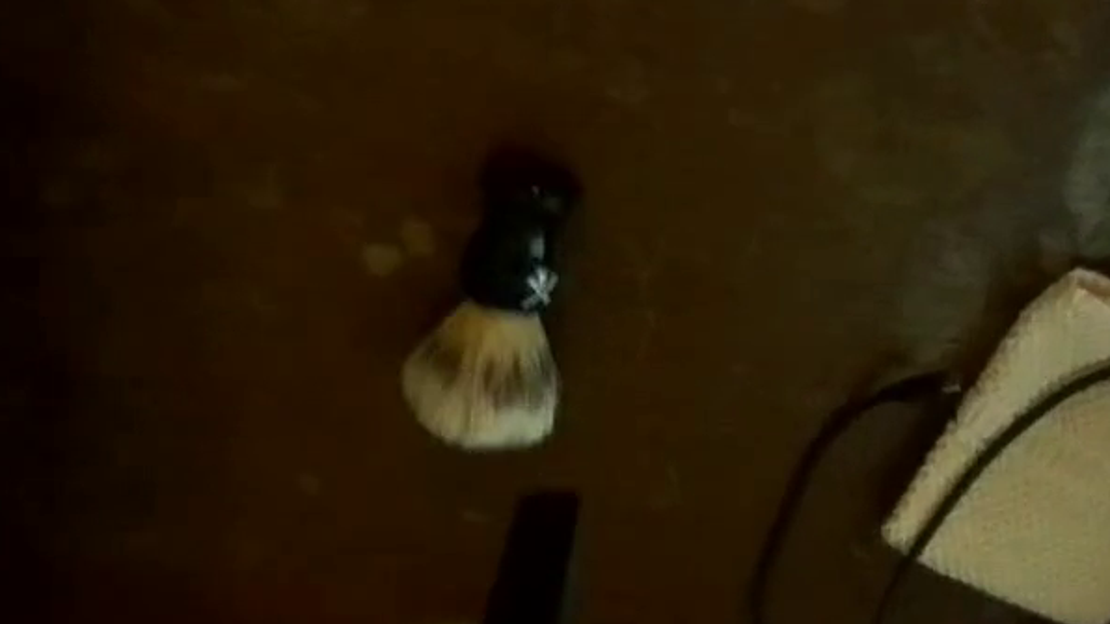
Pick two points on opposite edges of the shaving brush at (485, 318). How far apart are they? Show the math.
True size ≈ 10.7 cm
Endpoints: (473, 447), (502, 153)
Size in the image = √((502 − 473)² + (447 − 153)²) = 295 px
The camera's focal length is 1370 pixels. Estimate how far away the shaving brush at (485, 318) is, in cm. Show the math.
Distance = focal length × true size ÷ size in the image = 1370 × 10.7 ÷ 295 = 49.7 cm
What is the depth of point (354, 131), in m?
0.489
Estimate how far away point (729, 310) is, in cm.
52.4
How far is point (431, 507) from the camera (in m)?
0.558
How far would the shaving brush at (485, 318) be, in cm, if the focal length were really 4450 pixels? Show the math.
Distance = focal length × true size ÷ size in the image = 4450 × 10.7 ÷ 295 = 161.4 cm
